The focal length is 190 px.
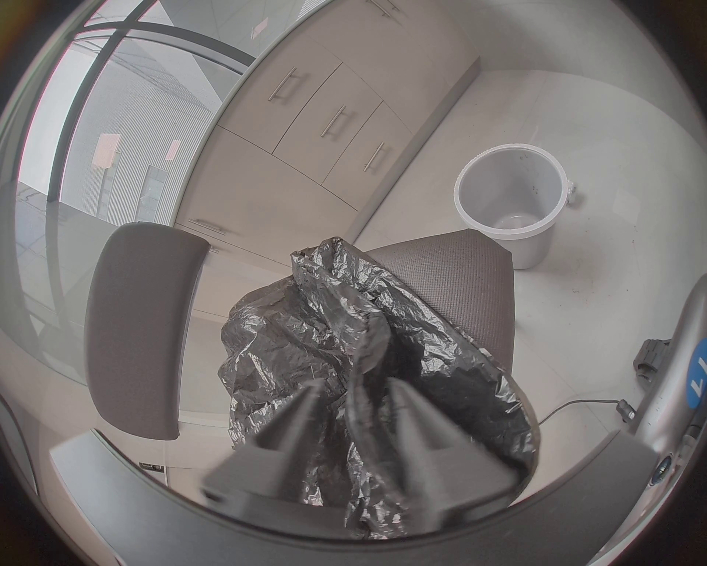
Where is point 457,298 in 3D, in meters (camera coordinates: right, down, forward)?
(0.059, 0.008, 0.099)

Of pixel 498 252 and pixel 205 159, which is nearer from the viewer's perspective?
pixel 498 252

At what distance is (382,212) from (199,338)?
103.9 cm

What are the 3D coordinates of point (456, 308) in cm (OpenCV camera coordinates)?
(5.7, 1.4, 9.7)

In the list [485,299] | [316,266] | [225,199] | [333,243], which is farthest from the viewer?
[225,199]

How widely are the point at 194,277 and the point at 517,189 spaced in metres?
0.746

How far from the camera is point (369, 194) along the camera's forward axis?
0.816 m

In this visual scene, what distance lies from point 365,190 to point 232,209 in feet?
1.804

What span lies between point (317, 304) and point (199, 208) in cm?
70.2

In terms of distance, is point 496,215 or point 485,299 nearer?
point 485,299

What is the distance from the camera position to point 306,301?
0.614 ft

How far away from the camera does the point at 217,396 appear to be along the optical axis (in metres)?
0.539

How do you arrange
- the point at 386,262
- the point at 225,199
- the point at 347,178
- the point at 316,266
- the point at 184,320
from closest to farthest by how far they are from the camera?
the point at 386,262, the point at 316,266, the point at 184,320, the point at 225,199, the point at 347,178

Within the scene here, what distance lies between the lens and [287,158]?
0.593 metres

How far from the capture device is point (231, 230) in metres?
0.644

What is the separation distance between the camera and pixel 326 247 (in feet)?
0.700

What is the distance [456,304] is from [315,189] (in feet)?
2.458

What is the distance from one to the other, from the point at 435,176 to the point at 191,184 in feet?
3.118

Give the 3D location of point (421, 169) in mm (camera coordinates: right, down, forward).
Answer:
(324, -542, 795)

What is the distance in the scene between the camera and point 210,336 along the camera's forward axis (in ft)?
2.403

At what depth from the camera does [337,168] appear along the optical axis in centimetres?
69.1

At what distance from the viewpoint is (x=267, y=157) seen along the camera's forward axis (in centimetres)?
56.2
